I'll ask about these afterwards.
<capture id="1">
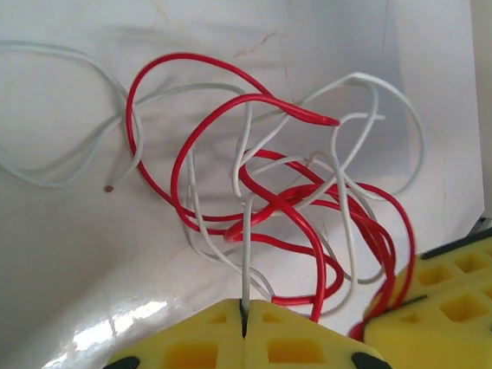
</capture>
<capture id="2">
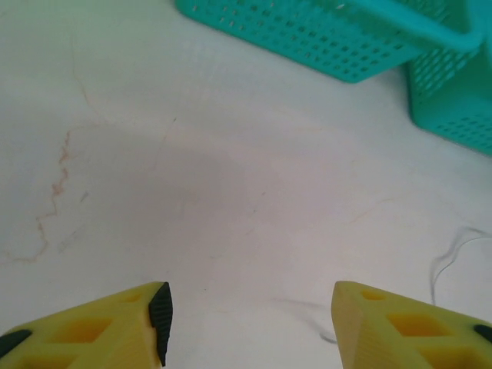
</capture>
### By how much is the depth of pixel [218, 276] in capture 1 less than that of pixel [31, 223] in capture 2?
0.036m

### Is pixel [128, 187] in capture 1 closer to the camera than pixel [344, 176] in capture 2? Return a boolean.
true

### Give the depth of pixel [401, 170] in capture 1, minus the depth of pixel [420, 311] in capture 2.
0.214m

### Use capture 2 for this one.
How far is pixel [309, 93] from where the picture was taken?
0.287m

